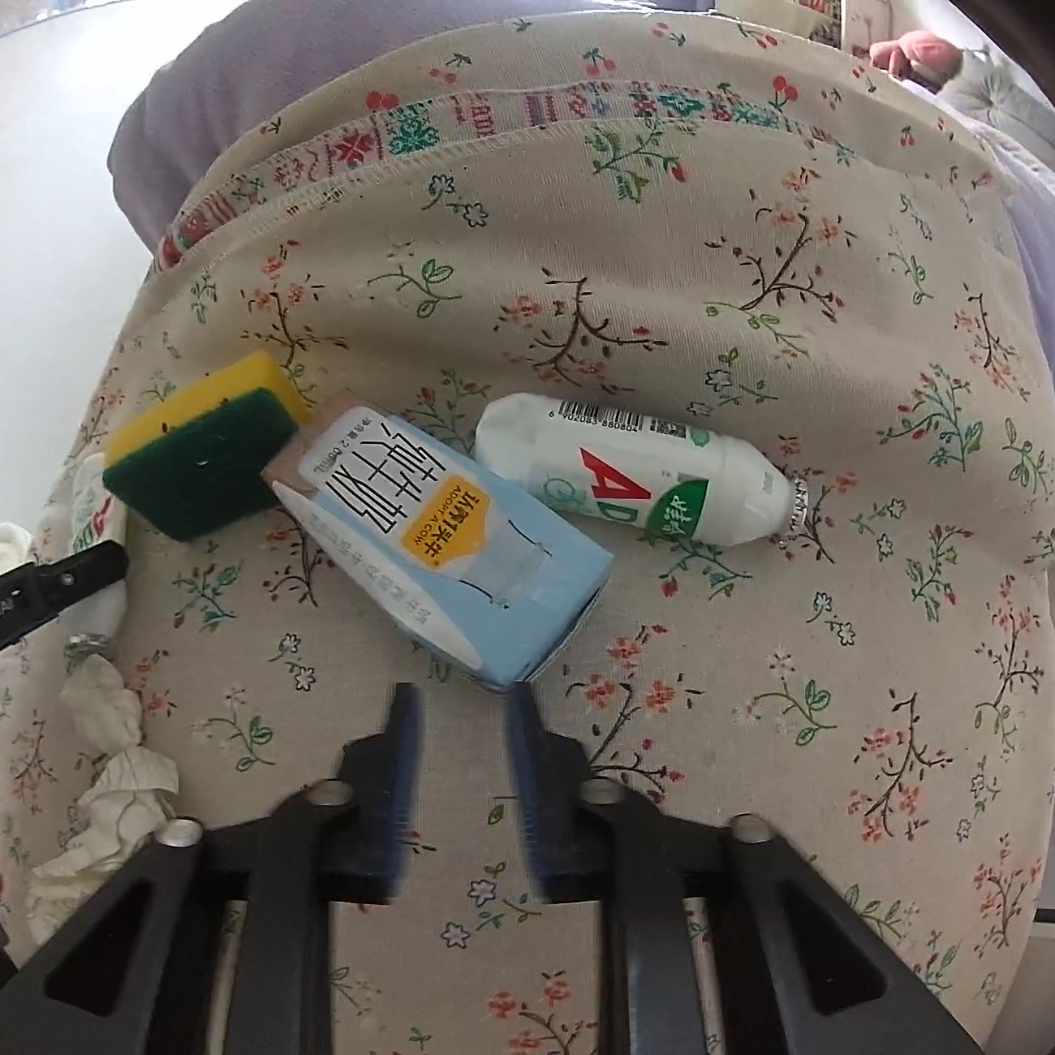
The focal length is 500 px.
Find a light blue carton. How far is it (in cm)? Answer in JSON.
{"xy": [467, 561], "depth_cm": 13.7}
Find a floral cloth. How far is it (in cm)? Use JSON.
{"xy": [769, 247], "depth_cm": 11.9}
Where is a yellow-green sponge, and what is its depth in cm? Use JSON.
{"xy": [187, 463], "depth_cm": 16.6}
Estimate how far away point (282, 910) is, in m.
0.051
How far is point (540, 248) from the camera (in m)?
0.137
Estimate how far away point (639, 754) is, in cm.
14.6
